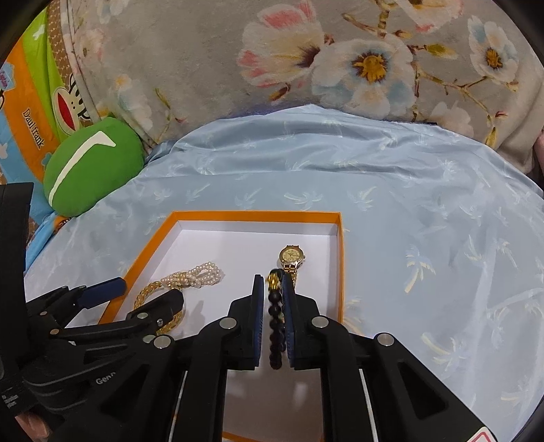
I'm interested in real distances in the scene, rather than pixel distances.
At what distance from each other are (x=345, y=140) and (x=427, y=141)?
0.559ft

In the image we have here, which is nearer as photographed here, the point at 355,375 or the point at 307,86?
the point at 355,375

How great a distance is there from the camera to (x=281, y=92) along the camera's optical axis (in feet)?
1.280

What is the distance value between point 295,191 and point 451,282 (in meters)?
0.231

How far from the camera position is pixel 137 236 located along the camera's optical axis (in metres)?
0.283

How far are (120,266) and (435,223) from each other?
0.413 metres

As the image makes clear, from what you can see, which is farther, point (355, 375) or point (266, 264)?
point (266, 264)

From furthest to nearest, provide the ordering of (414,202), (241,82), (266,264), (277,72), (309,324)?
(241,82), (277,72), (414,202), (266,264), (309,324)

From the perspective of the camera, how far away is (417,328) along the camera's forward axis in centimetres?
12.7

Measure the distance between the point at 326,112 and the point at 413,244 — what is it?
0.960 ft

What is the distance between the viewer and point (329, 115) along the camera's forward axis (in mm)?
348

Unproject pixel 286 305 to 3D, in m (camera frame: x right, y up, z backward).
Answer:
(0.007, -0.038, -0.091)

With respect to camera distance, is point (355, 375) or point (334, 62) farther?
point (334, 62)

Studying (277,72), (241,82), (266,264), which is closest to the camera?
(266,264)

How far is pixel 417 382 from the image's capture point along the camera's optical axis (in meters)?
0.040

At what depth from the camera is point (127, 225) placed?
314 mm

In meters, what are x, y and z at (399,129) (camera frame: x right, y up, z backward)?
(0.237, 0.174, -0.319)

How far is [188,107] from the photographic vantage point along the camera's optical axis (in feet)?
1.442

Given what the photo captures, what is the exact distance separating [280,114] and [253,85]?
4.34 inches

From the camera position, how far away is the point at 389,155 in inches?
11.65

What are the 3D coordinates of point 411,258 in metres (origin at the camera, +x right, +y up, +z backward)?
(0.142, -0.036, -0.181)

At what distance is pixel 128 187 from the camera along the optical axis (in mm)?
411

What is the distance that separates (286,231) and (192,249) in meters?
0.113
